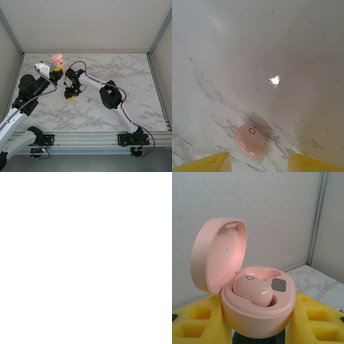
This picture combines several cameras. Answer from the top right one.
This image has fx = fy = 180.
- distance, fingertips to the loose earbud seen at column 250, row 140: 1.2 centimetres
